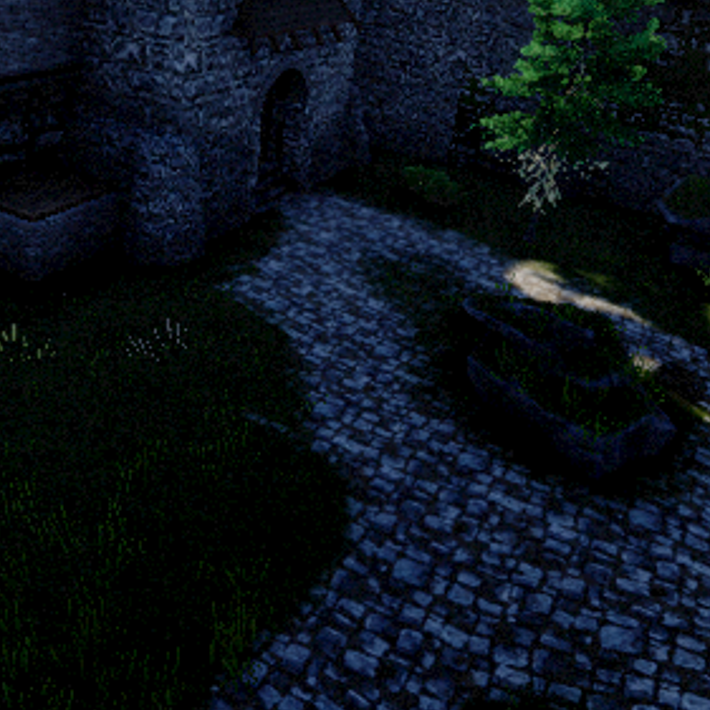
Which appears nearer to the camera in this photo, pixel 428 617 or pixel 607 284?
pixel 428 617

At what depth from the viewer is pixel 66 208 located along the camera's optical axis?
18.3m

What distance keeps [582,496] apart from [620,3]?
12609 mm

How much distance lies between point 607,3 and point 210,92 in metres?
10.3

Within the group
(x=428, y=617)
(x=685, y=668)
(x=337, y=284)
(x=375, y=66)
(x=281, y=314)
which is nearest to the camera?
(x=685, y=668)

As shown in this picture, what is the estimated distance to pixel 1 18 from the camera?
16669 millimetres

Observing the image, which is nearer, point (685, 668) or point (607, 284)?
point (685, 668)

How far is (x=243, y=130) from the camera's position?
21.7 meters

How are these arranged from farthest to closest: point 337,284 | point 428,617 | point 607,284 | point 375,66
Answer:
point 375,66 → point 607,284 → point 337,284 → point 428,617

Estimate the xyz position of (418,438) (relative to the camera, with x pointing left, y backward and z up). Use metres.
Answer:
(-1.09, -14.71, -1.36)

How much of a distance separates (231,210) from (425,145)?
40.0 ft

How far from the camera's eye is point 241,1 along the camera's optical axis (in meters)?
19.3

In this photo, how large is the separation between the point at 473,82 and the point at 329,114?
6.64 m

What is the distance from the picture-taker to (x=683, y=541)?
1299cm

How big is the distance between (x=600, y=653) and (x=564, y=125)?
14162 mm

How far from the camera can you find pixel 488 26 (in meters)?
28.3

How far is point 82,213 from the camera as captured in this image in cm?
1871

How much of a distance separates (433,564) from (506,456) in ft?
9.80

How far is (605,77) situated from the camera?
20683mm

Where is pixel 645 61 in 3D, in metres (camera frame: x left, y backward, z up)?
(-9.90, -26.71, 10.07)

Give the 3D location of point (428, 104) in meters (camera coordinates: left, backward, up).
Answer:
(-2.86, -30.61, 9.88)

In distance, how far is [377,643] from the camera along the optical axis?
11054 millimetres
